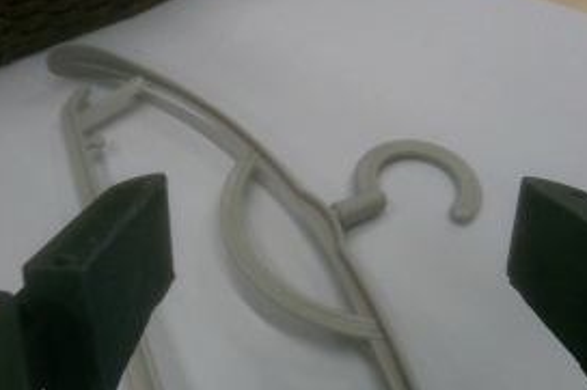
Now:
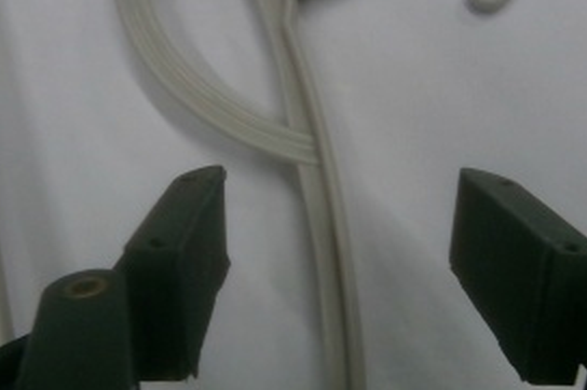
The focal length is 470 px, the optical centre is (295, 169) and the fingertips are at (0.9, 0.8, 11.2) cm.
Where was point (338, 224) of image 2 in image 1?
[409, 377]
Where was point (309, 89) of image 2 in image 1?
[366, 287]
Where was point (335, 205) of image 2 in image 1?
[404, 365]
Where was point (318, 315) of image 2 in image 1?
out of view
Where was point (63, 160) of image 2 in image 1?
[201, 361]
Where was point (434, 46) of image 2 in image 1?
[437, 249]
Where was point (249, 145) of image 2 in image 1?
[334, 331]
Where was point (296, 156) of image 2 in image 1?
[367, 333]
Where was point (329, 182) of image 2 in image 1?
[395, 349]
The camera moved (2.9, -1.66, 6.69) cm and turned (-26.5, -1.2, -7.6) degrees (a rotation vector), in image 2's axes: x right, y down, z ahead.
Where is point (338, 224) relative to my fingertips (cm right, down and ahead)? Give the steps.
Same point in image 1: (409, 377)
Lens distortion: small
Corrected for the turn = (409, 377) rotated by (26.5, 1.2, 7.6) degrees = (396, 161)
Shift in y = 161 − 224 = -63 px
Pixels from centre = 161 − 169 = -8 px
Depth = (focal length × move down − pixels from centre × move ahead) ÷ shift = (470 × (-1.66) − (-8) × 6.69) ÷ (-63) = (-780.2 − (-53.52)) ÷ (-63) = -726.68 ÷ (-63) = 11.5 cm
Right of the camera = (x − centre x) × depth ÷ focal length = (338 − 295) × 11.5 ÷ 470 = 1.1 cm
Down from the camera = (y − centre y) × depth ÷ focal length = (224 − 169) × 11.5 ÷ 470 = 1.3 cm
Offset = (right, down, depth) − fingertips = (1.1, 1.3, 11.5) − (0.9, 0.8, 11.2) = (0.2, 0.5, 0.3) cm
Between the fingers? yes
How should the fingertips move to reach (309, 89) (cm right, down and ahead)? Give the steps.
Same point in image 1: (366, 287)
Lens distortion: small
Corrected for the turn = (366, 287) rotated by (26.5, 1.2, 7.6) degrees = (374, 75)
Shift in x = 374 − 309 = 65 px
Pixels from centre = 374 − 295 = 79 px
Depth = (focal length × move right − pixels from centre × move ahead) ÷ shift = (470 × 2.9 − 79 × 6.69) ÷ 65 = (1363 − 528.51) ÷ 65 = 834.49 ÷ 65 = 12.8 cm
Right of the camera = (x − centre x) × depth ÷ focal length = (309 − 295) × 12.8 ÷ 470 = 0.4 cm
Down from the camera = (y − centre y) × depth ÷ focal length = (89 − 169) × 12.8 ÷ 470 = -2.2 cm
Offset = (right, down, depth) − fingertips = (0.4, -2.2, 12.8) − (0.9, 0.8, 11.2) = (-0.5, -3.0, 1.6) cm
Between the fingers? no
